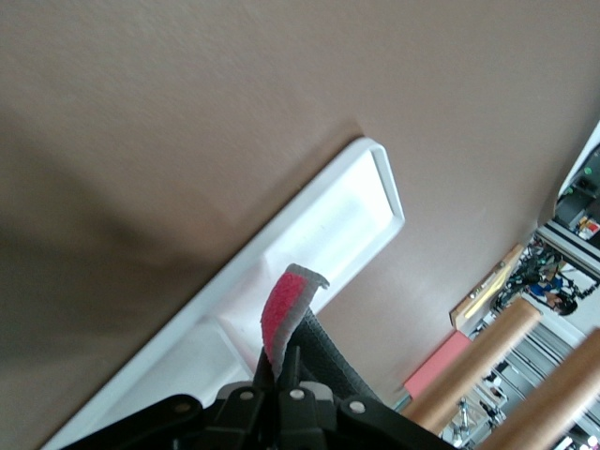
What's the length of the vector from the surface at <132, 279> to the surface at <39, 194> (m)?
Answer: Approximately 0.050 meters
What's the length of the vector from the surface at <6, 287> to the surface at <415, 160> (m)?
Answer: Approximately 0.207 meters
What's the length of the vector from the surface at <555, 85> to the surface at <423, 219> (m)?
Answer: Approximately 0.162 meters
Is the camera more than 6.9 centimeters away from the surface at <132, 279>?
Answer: Yes
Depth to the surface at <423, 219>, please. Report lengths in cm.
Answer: Approximately 30.7 centimeters
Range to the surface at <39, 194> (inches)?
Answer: Approximately 3.7 inches
